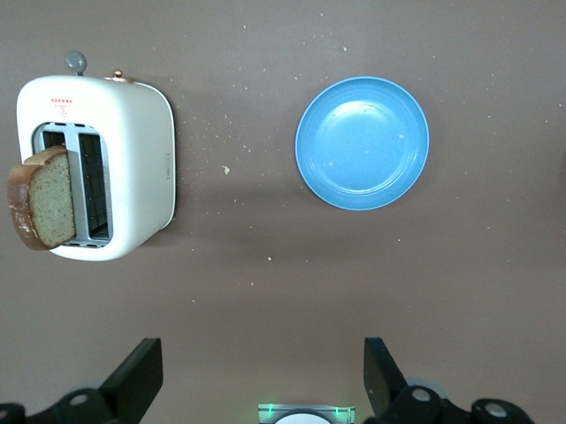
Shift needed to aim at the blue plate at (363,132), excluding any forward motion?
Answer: 12.7cm right and 15.7cm up
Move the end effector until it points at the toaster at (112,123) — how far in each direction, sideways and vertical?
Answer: 18.5cm left and 14.7cm up
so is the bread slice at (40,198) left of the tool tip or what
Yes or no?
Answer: Yes
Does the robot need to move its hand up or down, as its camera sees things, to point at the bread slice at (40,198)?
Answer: Up
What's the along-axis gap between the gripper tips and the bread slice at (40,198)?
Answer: 19.7cm
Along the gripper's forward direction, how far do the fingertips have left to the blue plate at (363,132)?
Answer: 37.3cm
